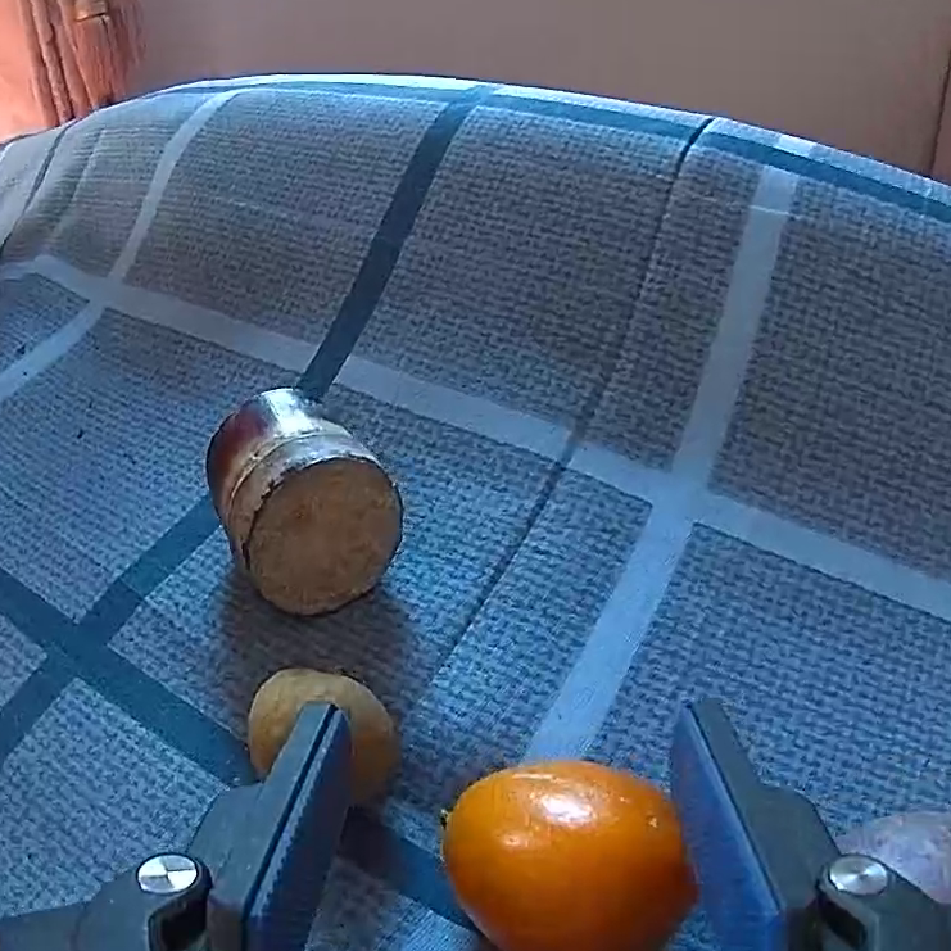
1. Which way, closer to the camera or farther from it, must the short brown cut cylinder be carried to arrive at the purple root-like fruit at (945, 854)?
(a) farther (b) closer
b
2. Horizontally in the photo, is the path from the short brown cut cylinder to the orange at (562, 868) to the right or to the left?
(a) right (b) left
a
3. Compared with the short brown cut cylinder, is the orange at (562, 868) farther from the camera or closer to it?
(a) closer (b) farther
a
